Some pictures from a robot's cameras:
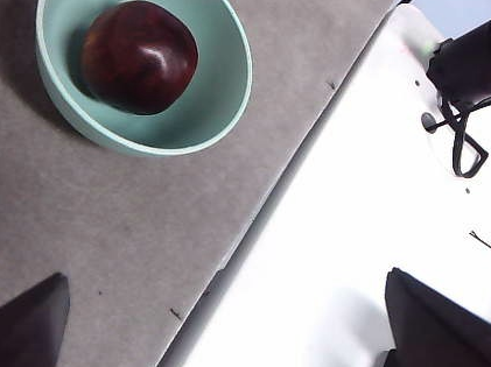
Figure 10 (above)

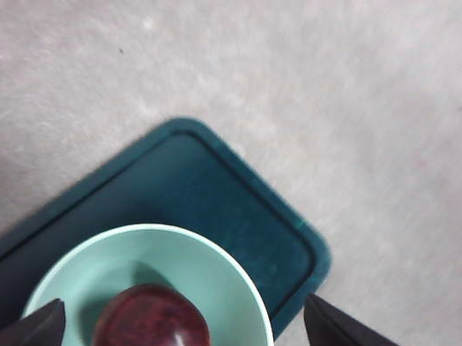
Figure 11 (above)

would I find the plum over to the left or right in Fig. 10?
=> left
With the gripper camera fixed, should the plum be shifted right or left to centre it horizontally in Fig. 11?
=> right
